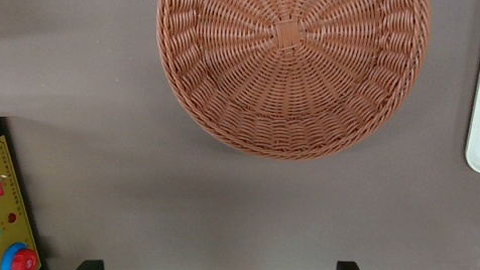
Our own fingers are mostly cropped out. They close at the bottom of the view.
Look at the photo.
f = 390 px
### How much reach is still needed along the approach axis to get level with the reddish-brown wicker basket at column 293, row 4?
Approx. 31.8 centimeters.

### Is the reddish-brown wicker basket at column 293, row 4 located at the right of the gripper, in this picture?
yes

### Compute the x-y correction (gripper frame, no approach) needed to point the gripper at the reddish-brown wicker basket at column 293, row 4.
6.1 centimeters to the right and 16.0 centimeters up.

